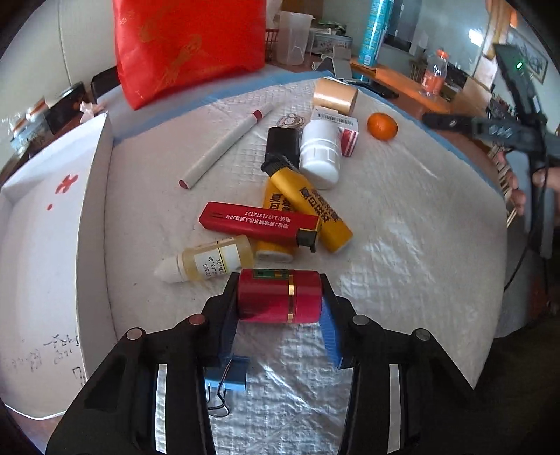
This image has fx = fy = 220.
[request] From the camera's viewpoint, would 'go left of the red cylinder at (269, 296)' be a good hint for finding the orange at (382, 125)?
[reply] no
[request] After rotating the image 180 degrees, does the orange at (382, 125) appear to the left of the red cylinder at (269, 296)?
[reply] yes
